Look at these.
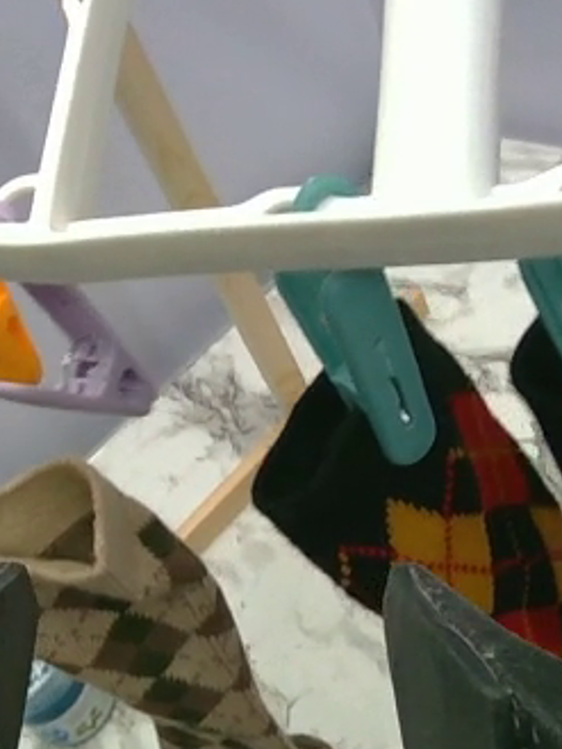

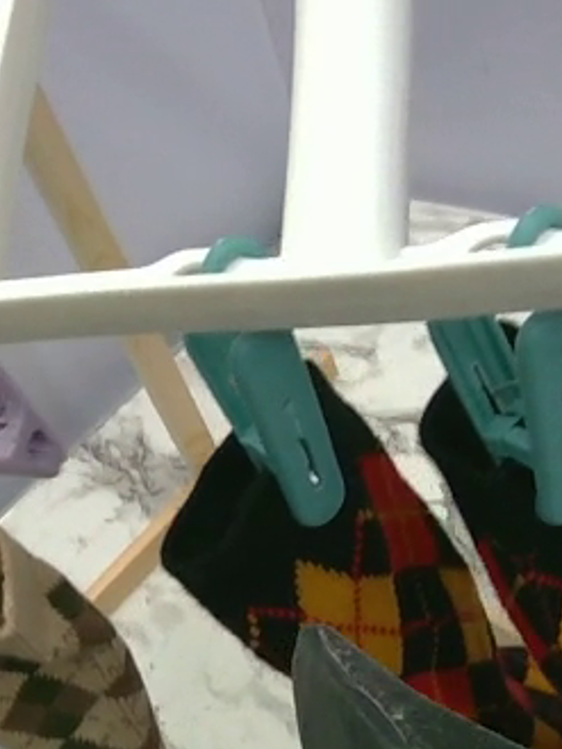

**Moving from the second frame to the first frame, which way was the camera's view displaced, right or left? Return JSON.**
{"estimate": "left"}

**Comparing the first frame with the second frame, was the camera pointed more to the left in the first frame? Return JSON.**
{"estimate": "yes"}

